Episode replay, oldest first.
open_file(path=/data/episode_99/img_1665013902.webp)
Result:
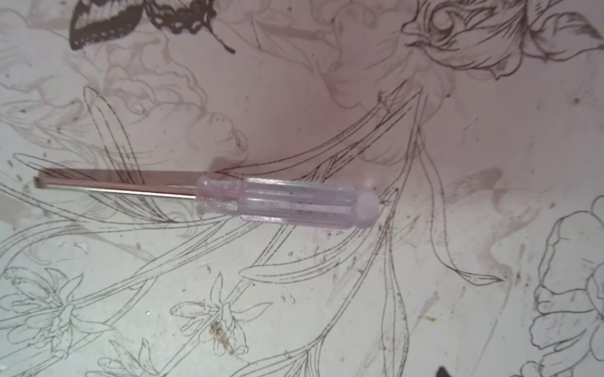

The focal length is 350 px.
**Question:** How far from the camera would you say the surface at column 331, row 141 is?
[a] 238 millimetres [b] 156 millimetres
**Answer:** b

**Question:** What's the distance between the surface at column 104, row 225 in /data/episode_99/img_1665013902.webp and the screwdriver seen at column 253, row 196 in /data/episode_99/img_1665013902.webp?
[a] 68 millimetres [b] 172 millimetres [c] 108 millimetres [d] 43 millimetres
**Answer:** a

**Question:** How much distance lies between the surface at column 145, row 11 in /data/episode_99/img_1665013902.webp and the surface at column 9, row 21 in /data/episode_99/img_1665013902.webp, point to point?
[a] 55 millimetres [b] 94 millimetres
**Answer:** a

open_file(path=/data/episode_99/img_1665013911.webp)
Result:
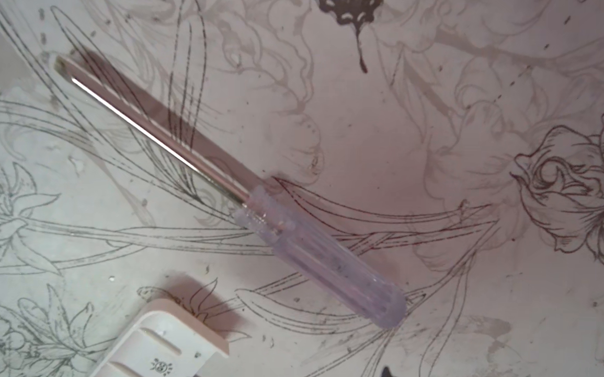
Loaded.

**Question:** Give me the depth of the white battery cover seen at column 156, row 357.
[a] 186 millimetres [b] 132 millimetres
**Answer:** b

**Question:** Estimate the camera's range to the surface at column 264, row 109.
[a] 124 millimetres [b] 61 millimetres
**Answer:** a

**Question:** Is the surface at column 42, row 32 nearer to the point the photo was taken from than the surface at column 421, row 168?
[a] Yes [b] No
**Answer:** a

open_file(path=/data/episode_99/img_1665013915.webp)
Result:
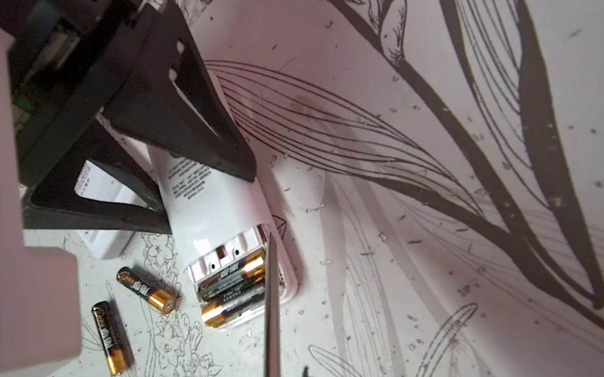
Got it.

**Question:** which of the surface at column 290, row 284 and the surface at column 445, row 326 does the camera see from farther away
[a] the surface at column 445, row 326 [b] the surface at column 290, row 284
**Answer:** b

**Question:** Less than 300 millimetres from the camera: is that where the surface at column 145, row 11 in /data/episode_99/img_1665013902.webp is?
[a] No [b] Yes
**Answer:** b

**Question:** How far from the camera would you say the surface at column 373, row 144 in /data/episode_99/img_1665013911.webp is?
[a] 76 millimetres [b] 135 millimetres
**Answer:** b

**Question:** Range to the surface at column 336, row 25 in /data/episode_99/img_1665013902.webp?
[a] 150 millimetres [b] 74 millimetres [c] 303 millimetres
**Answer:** a

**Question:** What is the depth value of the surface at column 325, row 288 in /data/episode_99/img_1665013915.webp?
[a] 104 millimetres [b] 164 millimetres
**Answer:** b

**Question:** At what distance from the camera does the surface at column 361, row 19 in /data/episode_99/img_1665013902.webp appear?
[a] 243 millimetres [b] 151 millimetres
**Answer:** b

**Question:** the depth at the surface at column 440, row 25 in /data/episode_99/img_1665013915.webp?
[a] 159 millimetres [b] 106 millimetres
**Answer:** a

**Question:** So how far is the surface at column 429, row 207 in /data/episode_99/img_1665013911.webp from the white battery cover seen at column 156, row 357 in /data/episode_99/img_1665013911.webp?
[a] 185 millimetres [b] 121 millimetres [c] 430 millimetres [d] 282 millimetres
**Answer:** b

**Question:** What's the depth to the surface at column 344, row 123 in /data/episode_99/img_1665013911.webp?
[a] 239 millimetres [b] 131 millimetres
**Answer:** b

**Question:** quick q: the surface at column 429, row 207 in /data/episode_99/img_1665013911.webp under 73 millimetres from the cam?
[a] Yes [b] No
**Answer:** b

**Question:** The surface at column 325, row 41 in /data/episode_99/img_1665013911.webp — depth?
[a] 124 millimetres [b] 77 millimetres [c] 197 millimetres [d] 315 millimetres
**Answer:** a

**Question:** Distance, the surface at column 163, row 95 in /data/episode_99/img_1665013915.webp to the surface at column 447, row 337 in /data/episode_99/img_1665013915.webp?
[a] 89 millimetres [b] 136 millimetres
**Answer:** b

